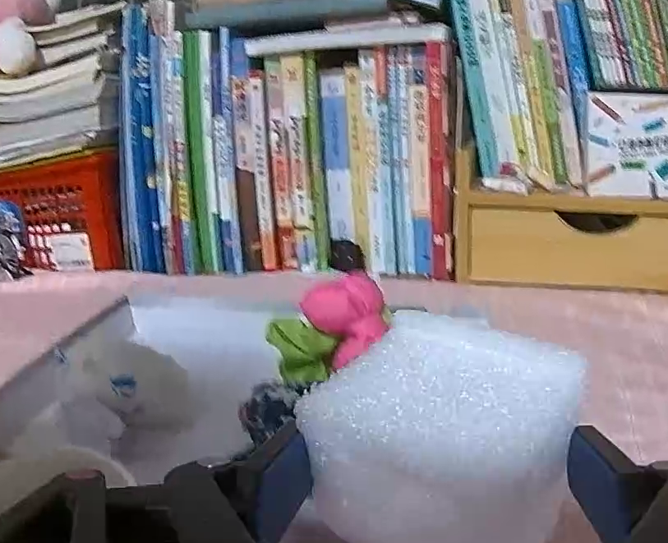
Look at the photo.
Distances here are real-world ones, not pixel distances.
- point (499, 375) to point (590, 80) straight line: 19.9 inches
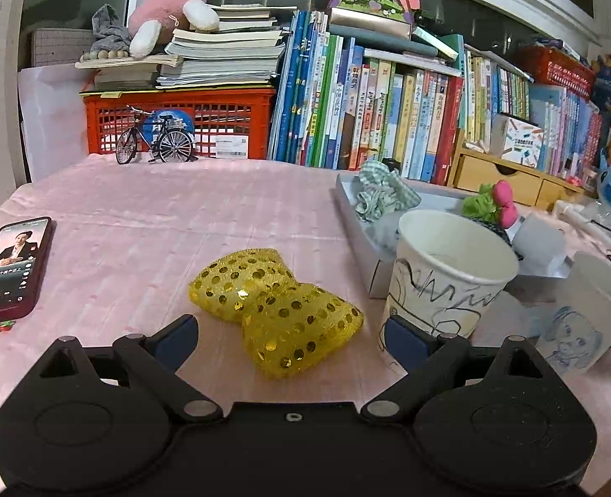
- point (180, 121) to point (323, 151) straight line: 10.6 inches
